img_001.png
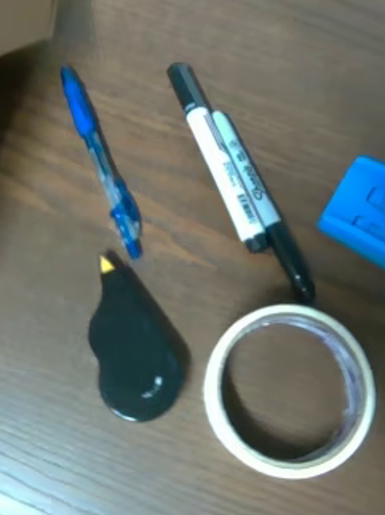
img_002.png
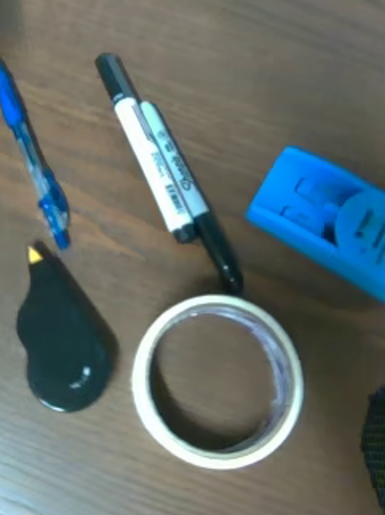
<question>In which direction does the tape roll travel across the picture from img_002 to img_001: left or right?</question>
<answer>Right</answer>
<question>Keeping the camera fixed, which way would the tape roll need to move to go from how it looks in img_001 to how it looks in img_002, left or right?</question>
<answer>Left</answer>
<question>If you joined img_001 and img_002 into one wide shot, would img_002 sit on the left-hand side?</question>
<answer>No</answer>
